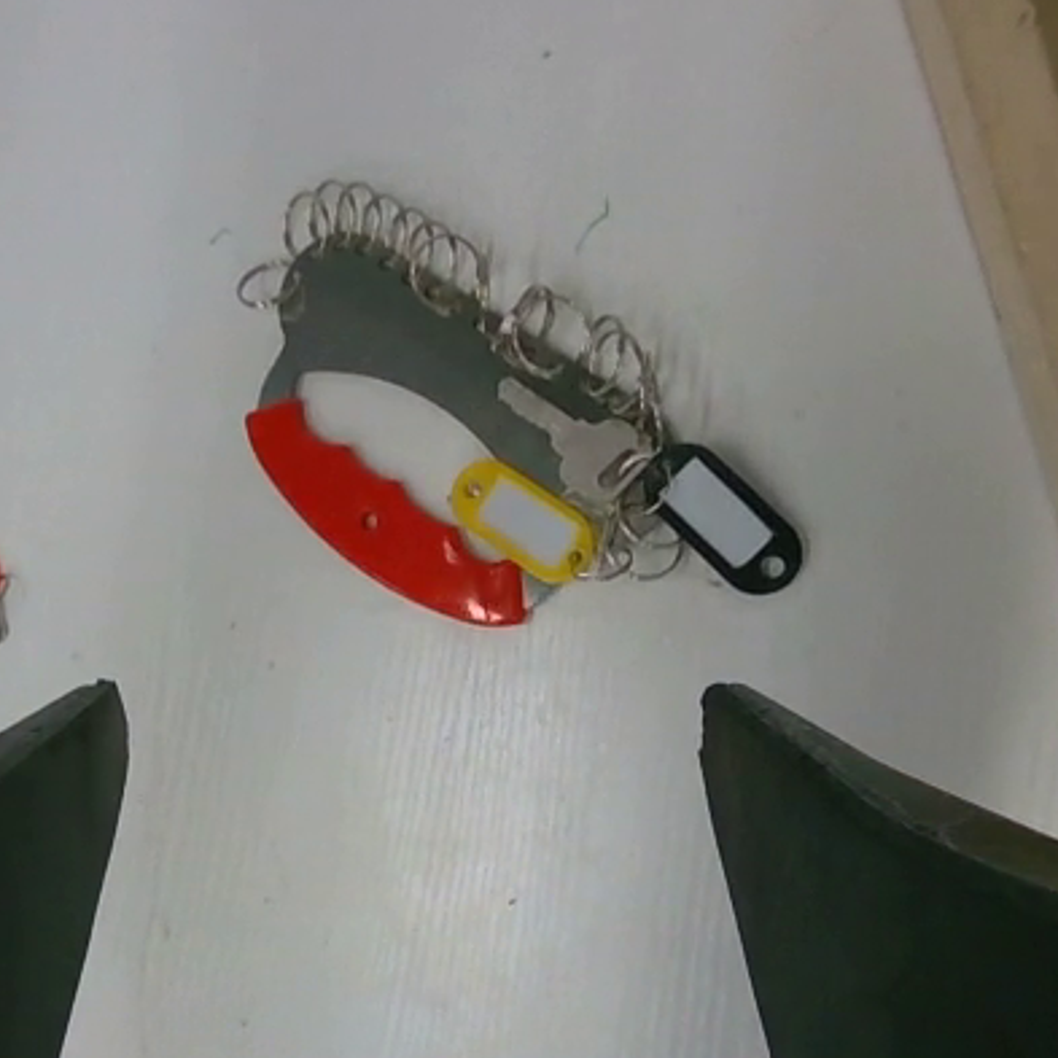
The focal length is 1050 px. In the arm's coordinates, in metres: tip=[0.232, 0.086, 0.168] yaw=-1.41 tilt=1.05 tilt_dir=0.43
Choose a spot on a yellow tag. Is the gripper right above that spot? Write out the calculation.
Yellow tag: pixel (499, 507)
Going straight down, the gripper lands at: (658, 696)
Error right in the image ≈ -0.045 m
Error up in the image ≈ 0.056 m
Image right, in the arm's axes = (cos(yaw), sin(yaw)) = (cos(-1.41), sin(-1.41)) = (0.160, -0.987)
Image up, in the arm's axes = (-sin(yaw), cos(yaw)) = (0.987, 0.160)
Move = error right × image right + error up × image up = -0.045 × (0.160, -0.987) + 0.056 × (0.987, 0.160) = (0.048, 0.053) m
Goal = tip + move = (0.232, 0.086) + (0.048, 0.053) = (0.280, 0.139) m
Length of the move = √(0.048² + 0.053²) = 0.072 m
Lined up (within 0.02 m)? 0.072 ≥ 0.02, so no
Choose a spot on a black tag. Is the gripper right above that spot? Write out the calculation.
Black tag: pixel (722, 515)
Going straight down, the gripper lands at: (658, 696)
Error right in the image ≈ 0.020 m
Error up in the image ≈ 0.048 m
Image right, in the arm's axes = (cos(yaw), sin(yaw)) = (cos(-1.41), sin(-1.41)) = (0.160, -0.987)
Image up, in the arm's axes = (-sin(yaw), cos(yaw)) = (0.987, 0.160)
Move = error right × image right + error up × image up = 0.020 × (0.160, -0.987) + 0.048 × (0.987, 0.160) = (0.051, -0.012) m
Goal = tip + move = (0.232, 0.086) + (0.051, -0.012) = (0.283, 0.074) m
Length of the move = √(0.051² + (-0.012)²) = 0.052 m
Lined up (within 0.02 m)? 0.052 ≥ 0.02, so no
